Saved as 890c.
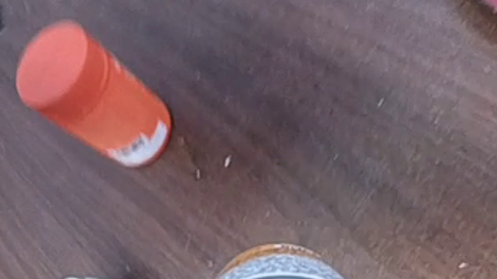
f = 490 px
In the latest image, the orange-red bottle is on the left.
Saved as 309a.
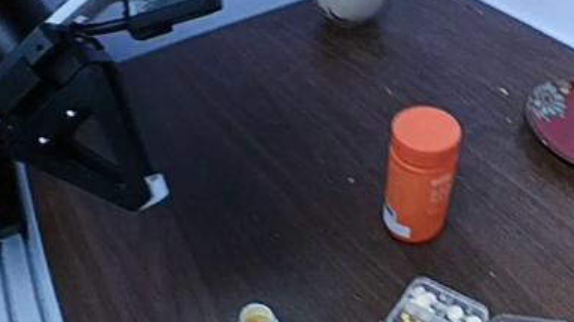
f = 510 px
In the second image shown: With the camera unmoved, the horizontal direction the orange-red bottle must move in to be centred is left.
